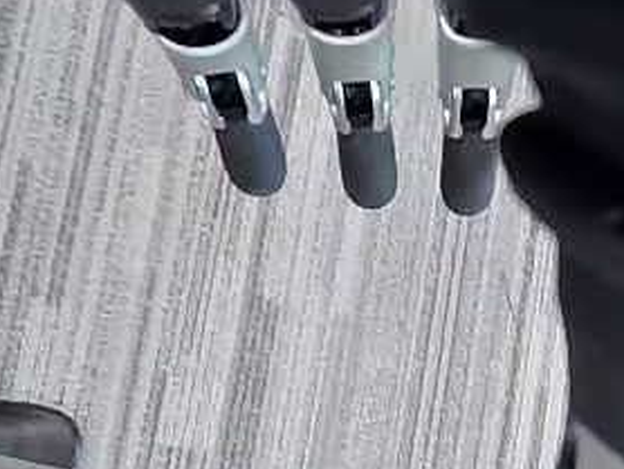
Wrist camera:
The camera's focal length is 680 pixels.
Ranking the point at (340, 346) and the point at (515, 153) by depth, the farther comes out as the point at (340, 346).
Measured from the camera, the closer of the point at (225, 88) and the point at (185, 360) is the point at (225, 88).
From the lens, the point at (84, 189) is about 58.2cm away.
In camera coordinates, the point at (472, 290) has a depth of 64.4cm.
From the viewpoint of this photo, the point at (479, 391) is 63.3cm away.
